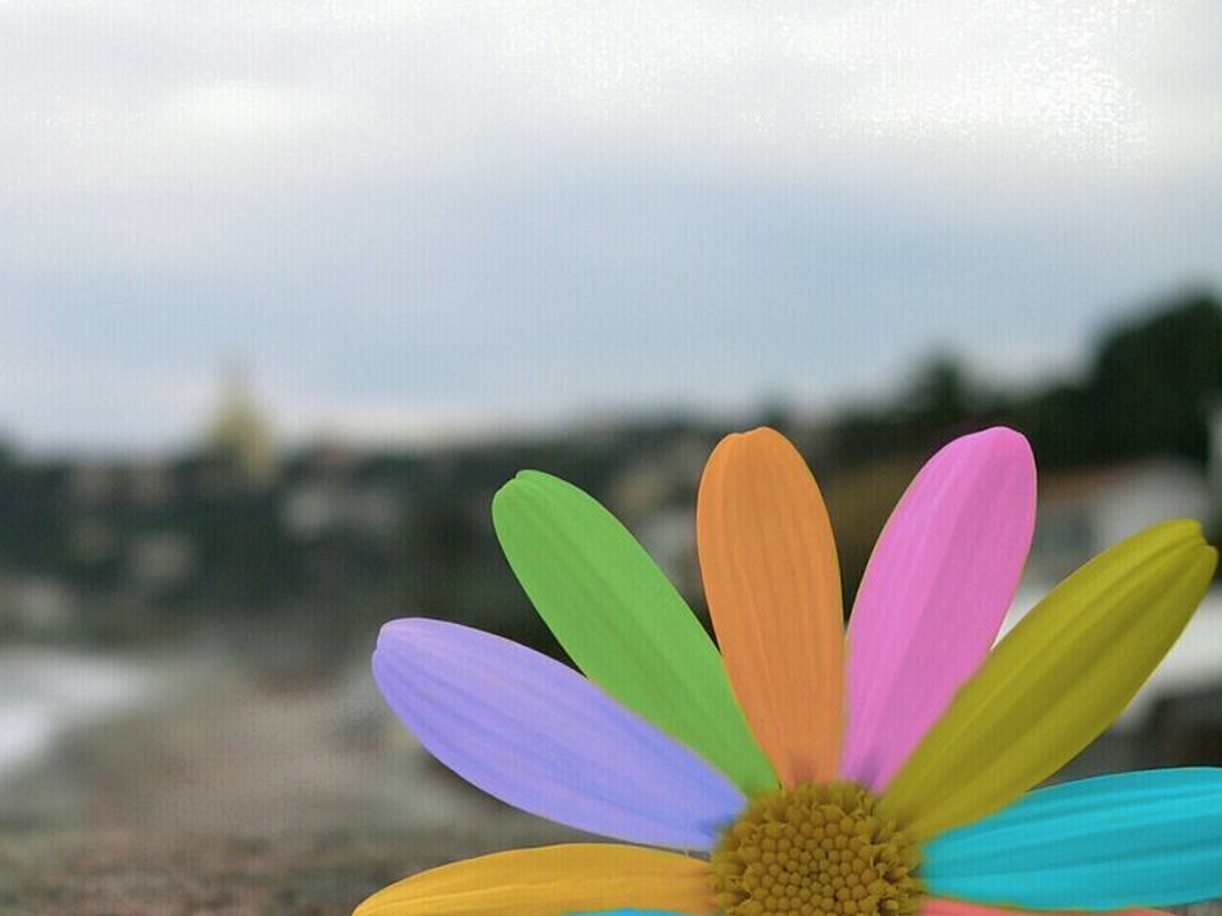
The olive green petal near 1054,678 lies at a distance from the pink petal near 935,593 of about 0.8 centimetres.
The estimated depth of the olive green petal near 1054,678 from the camera is 11.6 centimetres.
Measured from the camera, the pink petal near 935,593 is 11.9 centimetres away.
The depth of the orange petal near 519,896 is 12.2 centimetres.
From the look of it, the surface at 1126,624 is 11.4 centimetres from the camera.
The distance from the camera to the surface at 743,655 comes out to 12.4 centimetres.
